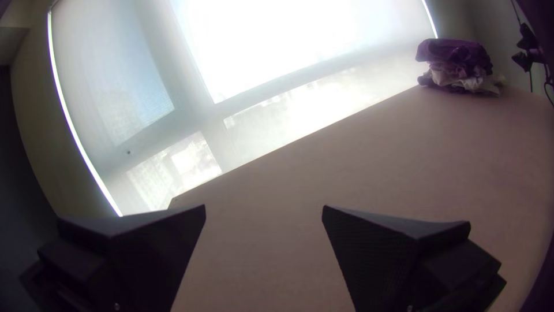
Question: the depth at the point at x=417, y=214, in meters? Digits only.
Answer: 0.176

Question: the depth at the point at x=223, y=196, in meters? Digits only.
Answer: 0.404

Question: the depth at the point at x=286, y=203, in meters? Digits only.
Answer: 0.306

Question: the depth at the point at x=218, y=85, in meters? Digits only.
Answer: 0.614

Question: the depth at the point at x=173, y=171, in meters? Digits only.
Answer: 0.684

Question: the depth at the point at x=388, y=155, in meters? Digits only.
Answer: 0.299

